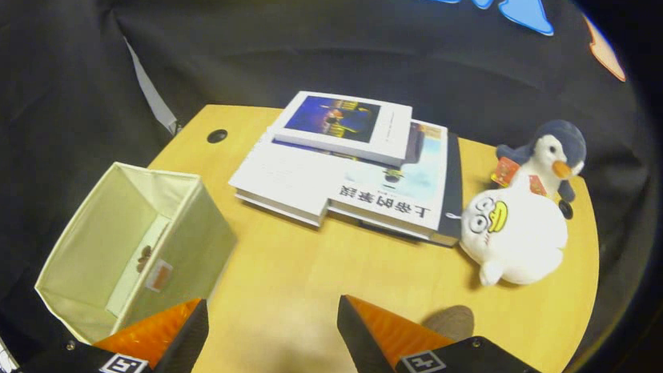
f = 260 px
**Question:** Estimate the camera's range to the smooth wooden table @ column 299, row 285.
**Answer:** The estimated depth of the smooth wooden table @ column 299, row 285 from the camera is 35.3 cm.

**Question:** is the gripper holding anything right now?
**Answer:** No, there's nothing between its fingers.

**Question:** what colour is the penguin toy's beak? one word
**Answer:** Orange

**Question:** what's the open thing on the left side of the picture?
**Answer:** A pale fabric storage box

